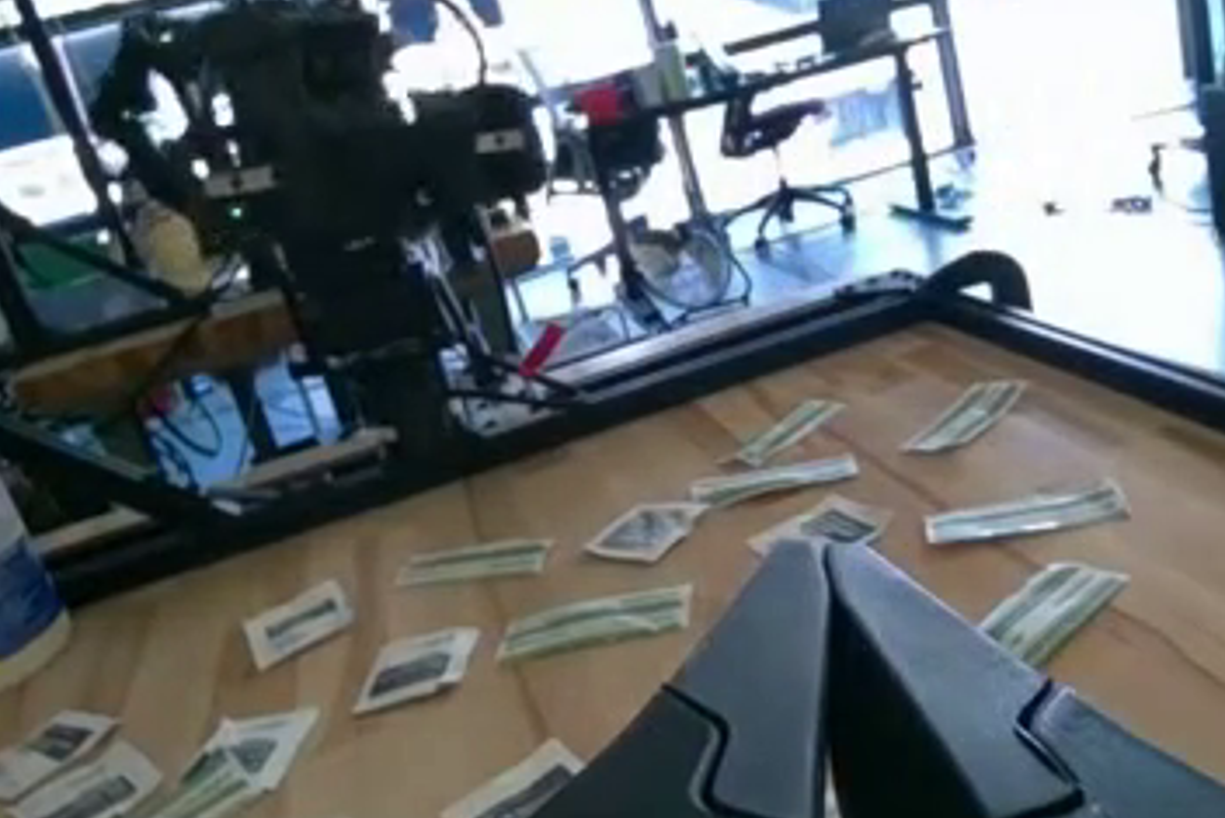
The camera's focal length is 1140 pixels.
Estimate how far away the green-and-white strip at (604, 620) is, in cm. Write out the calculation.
Real span ≈ 8.7 cm
Endpoints: (503, 640), (687, 604)
Span in the image = √((687 − 503)² + (640 − 604)²) = 187 px
Depth = focal length × real span / span in the image = 1140 × 8.7 / 187 = 53.0 cm
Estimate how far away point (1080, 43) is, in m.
4.91
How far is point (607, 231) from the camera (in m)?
4.34
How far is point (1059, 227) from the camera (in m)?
4.22
